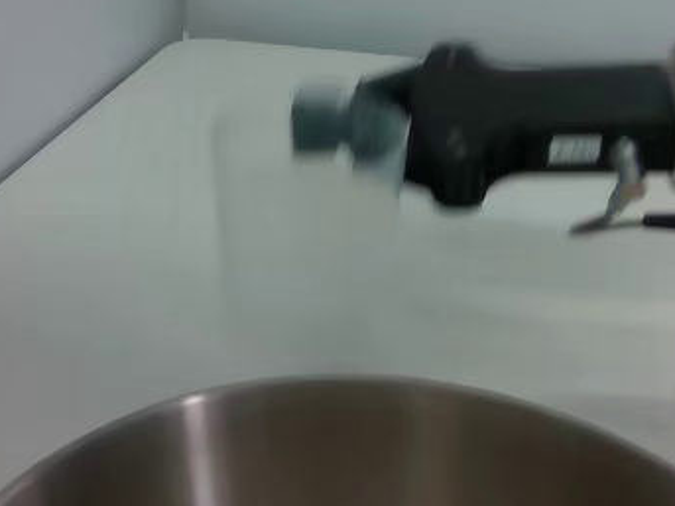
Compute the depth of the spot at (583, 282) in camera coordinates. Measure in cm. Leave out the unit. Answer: 58.2
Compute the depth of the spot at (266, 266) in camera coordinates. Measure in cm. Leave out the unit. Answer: 59.4
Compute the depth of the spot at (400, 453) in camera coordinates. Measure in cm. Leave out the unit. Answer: 36.3
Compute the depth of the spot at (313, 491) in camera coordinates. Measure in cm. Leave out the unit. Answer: 36.5
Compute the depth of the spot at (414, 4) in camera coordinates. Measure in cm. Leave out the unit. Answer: 84.7
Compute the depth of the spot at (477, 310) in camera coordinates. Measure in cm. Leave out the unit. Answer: 56.2
